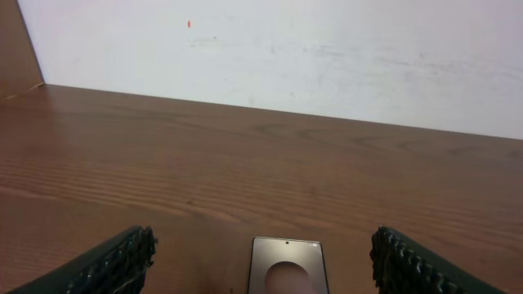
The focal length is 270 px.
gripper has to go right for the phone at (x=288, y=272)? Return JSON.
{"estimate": true}
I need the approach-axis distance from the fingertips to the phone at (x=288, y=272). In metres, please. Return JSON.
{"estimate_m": 0.109}
